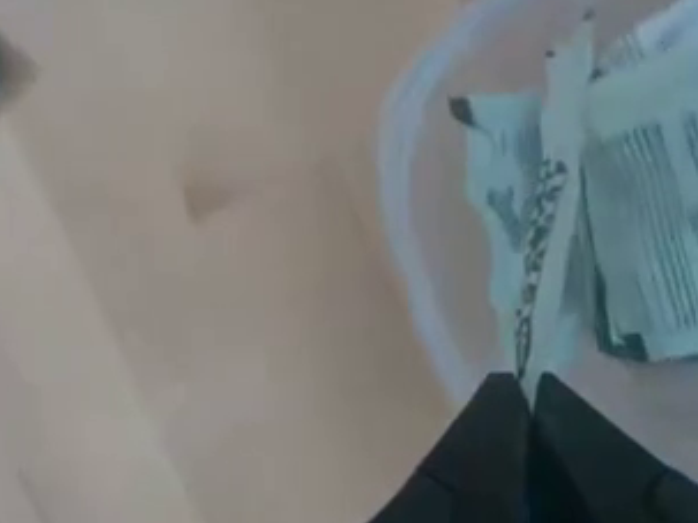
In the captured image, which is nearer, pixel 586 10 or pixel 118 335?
pixel 586 10

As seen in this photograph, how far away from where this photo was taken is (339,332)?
8.01 inches

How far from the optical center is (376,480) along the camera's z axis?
0.207 meters

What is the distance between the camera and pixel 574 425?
0.079 meters

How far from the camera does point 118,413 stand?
249 millimetres

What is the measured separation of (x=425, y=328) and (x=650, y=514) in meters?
0.130

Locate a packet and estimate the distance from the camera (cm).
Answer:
(535,233), 13.9 cm

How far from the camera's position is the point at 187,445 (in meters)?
0.238

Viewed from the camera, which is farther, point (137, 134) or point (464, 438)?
point (137, 134)

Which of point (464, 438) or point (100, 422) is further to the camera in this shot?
point (100, 422)

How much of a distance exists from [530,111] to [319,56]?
0.068 metres

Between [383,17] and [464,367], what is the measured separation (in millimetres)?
87

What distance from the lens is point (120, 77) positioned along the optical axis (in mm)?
220

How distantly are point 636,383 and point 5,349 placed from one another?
0.207 m

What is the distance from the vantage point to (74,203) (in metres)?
0.239

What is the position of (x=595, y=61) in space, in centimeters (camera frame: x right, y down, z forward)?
(4.9, -3.9, 14.3)

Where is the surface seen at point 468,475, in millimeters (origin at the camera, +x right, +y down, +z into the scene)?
(11, 20, 67)

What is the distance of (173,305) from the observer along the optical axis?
0.229 m

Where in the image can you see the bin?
[431,305]
